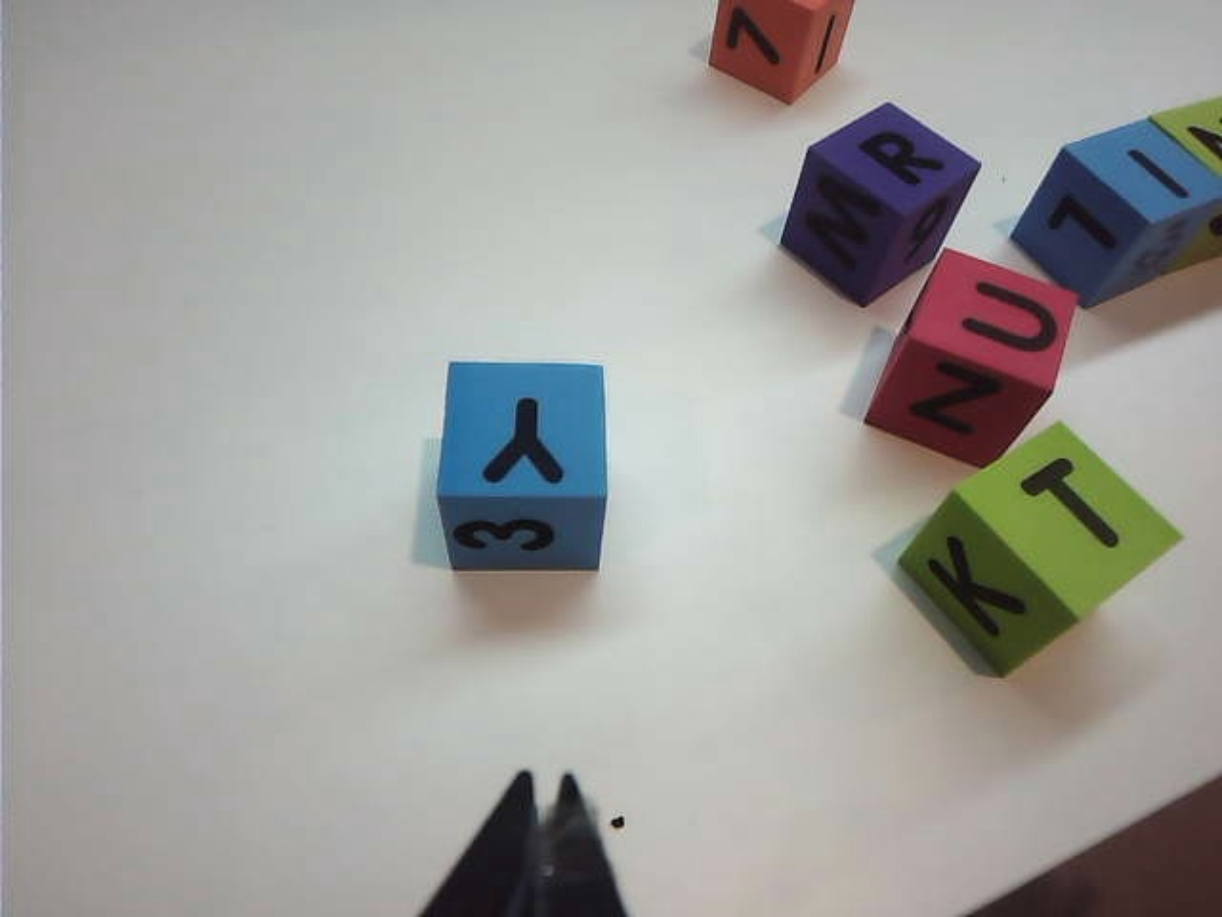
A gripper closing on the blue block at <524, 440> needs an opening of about 4.9 cm.
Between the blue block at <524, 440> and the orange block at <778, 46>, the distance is 27.7 cm.
